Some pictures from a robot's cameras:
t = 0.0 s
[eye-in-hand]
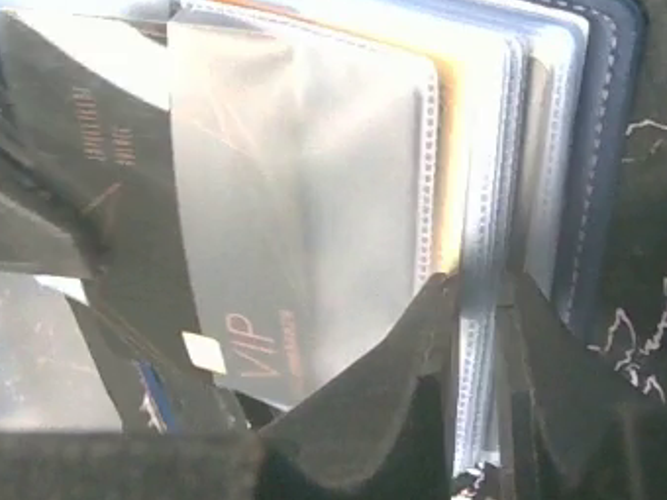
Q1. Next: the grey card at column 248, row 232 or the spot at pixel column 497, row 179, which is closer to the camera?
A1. the spot at pixel column 497, row 179

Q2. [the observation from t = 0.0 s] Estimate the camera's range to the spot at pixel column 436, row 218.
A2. roughly 13.6 cm

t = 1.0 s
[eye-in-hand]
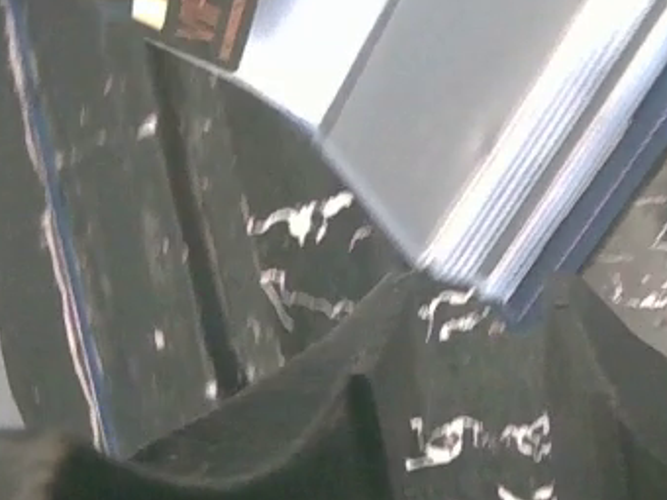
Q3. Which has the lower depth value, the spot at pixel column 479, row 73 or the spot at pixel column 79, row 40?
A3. the spot at pixel column 479, row 73

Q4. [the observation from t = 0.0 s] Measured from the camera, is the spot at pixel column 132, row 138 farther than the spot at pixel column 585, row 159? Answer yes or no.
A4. yes

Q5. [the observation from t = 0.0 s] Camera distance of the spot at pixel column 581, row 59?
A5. roughly 12.6 cm

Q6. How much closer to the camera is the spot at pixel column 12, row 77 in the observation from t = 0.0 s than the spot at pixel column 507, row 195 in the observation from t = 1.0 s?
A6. 3.5 cm

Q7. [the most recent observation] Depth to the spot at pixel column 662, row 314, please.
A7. roughly 20.2 cm

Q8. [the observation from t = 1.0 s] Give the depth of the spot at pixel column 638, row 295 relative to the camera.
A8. roughly 20.5 cm

